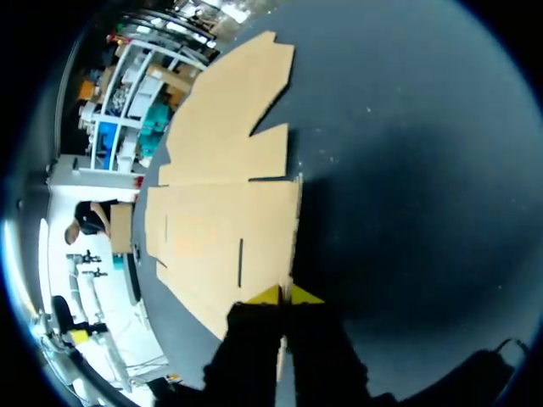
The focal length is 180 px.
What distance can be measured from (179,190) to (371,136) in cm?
24.1

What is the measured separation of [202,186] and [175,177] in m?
0.10

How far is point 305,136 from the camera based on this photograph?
11.1 centimetres

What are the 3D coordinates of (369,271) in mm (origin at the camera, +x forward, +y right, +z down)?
(86, 47, 30)

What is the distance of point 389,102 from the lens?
7.8 centimetres

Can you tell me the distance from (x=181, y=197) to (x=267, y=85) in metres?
0.18

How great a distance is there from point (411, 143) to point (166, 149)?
0.40m

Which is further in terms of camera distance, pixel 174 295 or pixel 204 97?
pixel 174 295

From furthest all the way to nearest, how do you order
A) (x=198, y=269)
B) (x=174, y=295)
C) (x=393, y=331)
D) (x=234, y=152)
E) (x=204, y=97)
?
(x=174, y=295), (x=204, y=97), (x=198, y=269), (x=234, y=152), (x=393, y=331)

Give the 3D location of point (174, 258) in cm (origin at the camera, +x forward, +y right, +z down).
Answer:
(22.9, -16.7, 6.2)

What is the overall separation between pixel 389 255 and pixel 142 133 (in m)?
2.70

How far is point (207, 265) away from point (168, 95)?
2759mm

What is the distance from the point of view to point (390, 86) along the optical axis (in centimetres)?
7.5

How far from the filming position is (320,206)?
10.5 cm

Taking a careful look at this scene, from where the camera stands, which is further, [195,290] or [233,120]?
[195,290]

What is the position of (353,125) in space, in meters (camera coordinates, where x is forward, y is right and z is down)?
(0.092, 0.042, -0.057)

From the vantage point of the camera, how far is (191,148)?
0.21 m

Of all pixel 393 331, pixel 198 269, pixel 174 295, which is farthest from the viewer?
pixel 174 295

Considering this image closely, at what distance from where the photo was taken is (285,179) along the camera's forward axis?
0.12m

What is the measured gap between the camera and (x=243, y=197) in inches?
5.51

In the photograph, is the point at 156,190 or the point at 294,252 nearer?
the point at 294,252

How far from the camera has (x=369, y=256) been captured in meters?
0.09

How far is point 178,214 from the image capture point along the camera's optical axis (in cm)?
21.8
